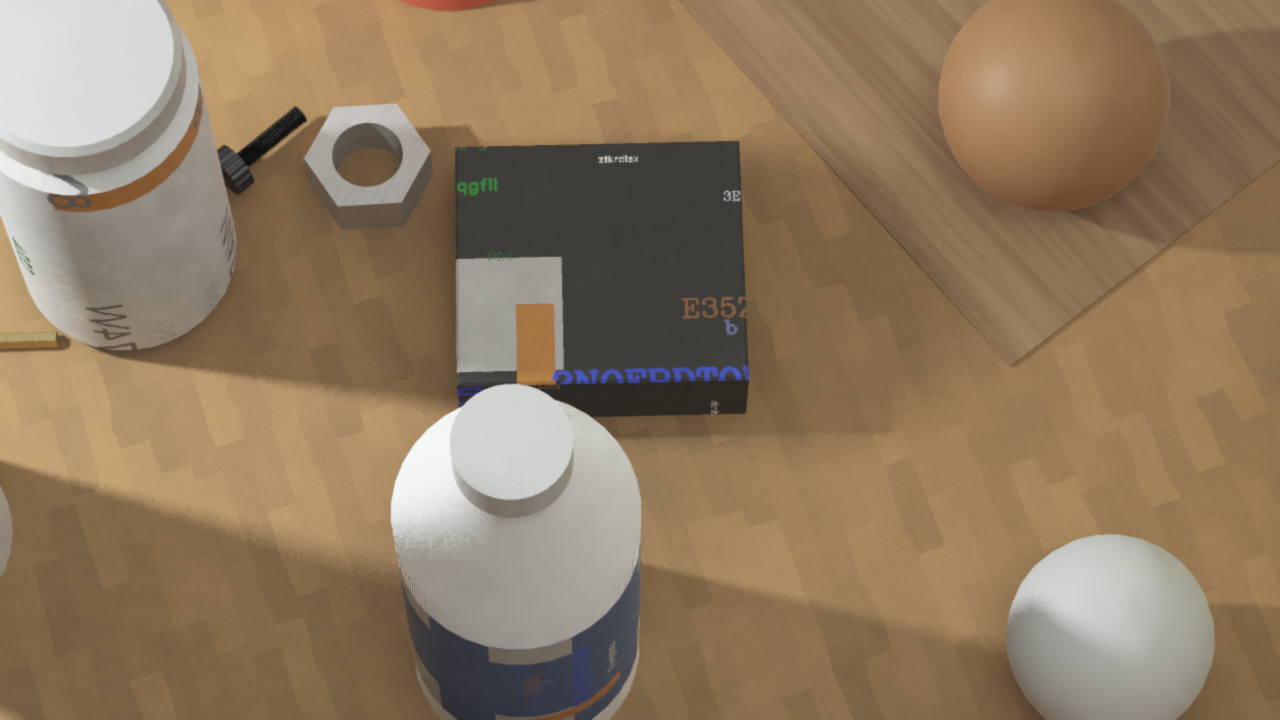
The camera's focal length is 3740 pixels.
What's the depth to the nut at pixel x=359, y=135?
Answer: about 110.5 cm
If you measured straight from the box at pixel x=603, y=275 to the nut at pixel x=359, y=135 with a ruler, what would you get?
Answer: about 9.2 cm
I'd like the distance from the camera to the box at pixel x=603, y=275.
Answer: about 106.8 cm
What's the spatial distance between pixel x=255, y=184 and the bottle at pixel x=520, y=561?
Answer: about 22.6 cm
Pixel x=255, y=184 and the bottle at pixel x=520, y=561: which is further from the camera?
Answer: pixel x=255, y=184
